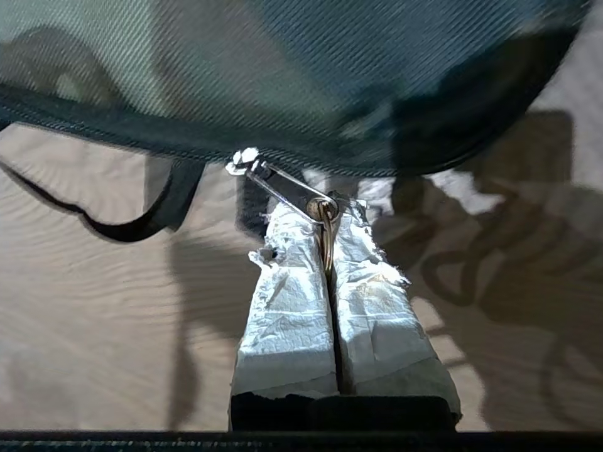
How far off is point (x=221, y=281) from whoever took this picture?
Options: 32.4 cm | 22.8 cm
32.4 cm
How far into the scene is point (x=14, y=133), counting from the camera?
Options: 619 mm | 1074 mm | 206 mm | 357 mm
357 mm
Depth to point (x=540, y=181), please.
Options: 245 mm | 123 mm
245 mm
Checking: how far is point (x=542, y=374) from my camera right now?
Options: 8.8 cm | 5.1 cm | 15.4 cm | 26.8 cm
26.8 cm
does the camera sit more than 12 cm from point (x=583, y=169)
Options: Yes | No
Yes
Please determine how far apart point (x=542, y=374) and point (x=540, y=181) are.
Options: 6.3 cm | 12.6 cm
12.6 cm
